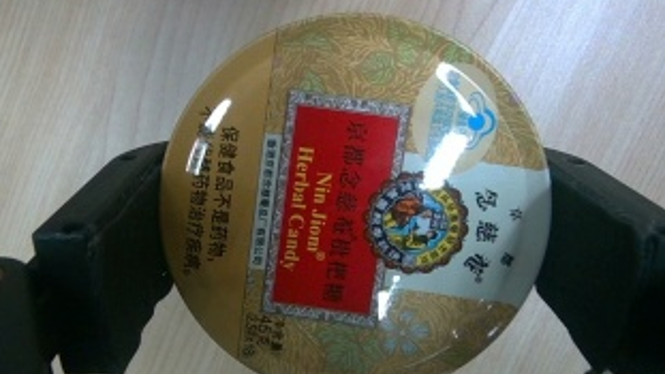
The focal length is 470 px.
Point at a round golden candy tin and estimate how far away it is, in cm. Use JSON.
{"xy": [356, 195], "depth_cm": 8.0}
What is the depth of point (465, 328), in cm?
8.3
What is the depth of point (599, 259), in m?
0.073
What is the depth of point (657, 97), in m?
0.182
